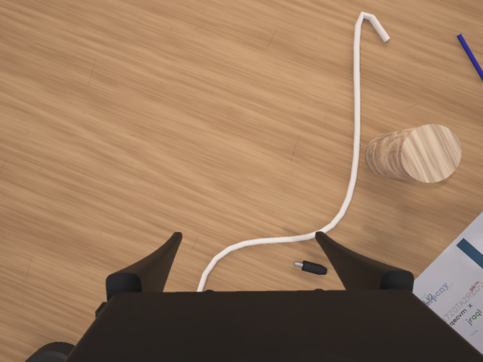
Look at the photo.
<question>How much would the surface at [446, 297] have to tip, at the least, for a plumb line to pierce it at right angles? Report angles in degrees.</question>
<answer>Approx. 0 deg.</answer>
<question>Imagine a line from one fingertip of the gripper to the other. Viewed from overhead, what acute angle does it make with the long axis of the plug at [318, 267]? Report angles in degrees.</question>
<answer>Approx. 13 deg.</answer>
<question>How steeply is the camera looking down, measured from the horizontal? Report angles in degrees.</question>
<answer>Approx. 85 deg.</answer>
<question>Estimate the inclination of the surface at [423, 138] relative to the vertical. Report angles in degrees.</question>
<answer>Approx. 90 deg.</answer>
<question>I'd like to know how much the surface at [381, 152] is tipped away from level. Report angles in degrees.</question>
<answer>Approx. 90 deg.</answer>
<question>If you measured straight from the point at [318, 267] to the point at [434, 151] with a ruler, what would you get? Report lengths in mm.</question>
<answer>Approx. 168 millimetres.</answer>
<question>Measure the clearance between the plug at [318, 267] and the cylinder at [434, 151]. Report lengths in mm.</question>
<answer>Approx. 123 millimetres.</answer>
